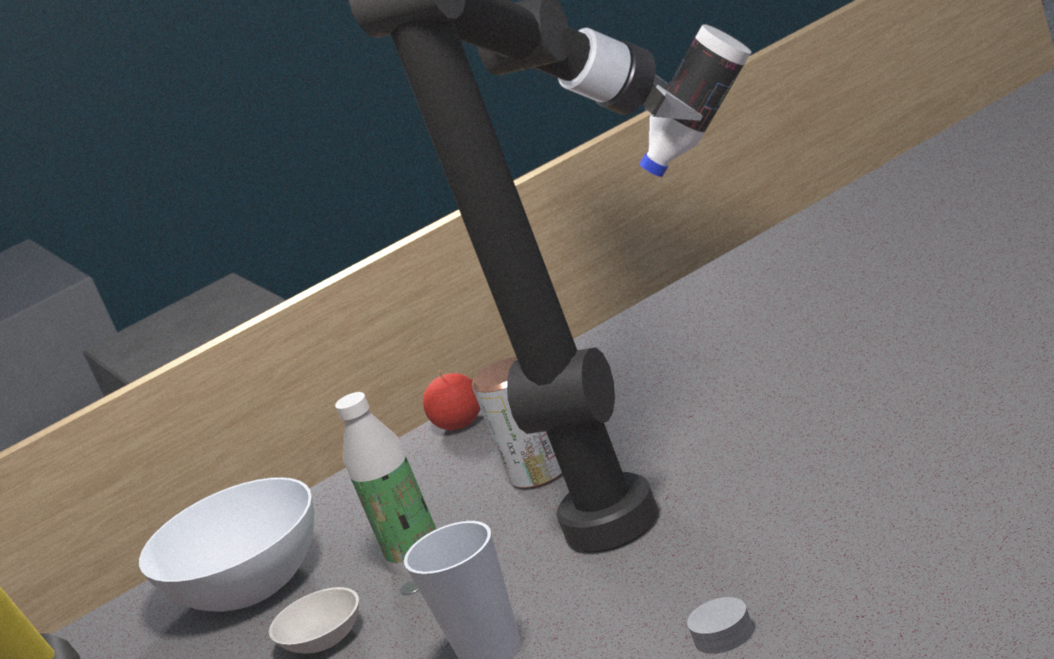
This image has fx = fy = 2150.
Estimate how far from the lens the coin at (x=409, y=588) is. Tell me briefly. About 6.8 feet.
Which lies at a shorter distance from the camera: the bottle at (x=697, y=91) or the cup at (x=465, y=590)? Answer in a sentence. The cup is closest.
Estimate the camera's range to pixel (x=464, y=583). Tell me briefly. 6.1 feet from the camera.
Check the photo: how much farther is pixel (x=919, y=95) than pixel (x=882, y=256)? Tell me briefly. About 1.9 feet further away.
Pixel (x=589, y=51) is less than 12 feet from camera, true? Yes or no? yes
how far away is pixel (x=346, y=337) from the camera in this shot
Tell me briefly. Close to 8.7 feet.
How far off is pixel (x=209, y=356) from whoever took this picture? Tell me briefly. 8.4 feet or so.
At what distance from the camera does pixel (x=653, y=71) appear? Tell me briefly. Around 7.6 feet.
